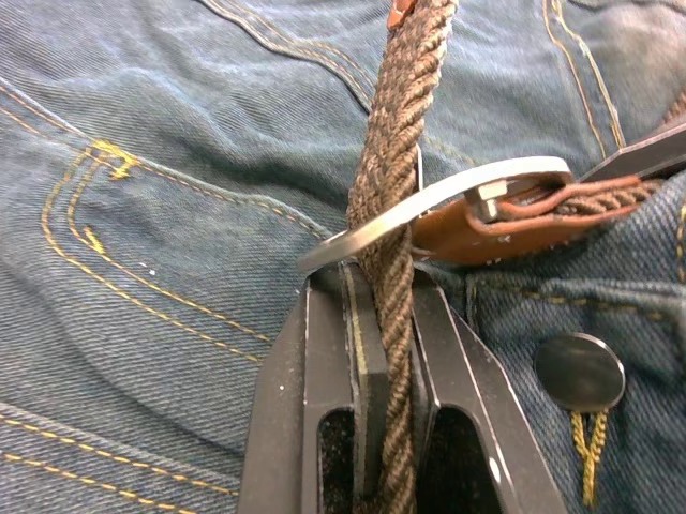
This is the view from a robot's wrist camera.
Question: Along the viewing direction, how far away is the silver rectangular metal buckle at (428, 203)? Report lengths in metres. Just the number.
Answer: 0.062

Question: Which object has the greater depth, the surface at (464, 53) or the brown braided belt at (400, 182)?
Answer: surface at (464, 53)

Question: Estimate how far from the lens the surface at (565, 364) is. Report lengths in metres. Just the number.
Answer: 0.078

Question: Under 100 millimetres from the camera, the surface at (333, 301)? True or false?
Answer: true

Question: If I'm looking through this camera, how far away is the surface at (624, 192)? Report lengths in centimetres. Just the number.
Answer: 7.5

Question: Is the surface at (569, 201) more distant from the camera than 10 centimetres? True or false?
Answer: false

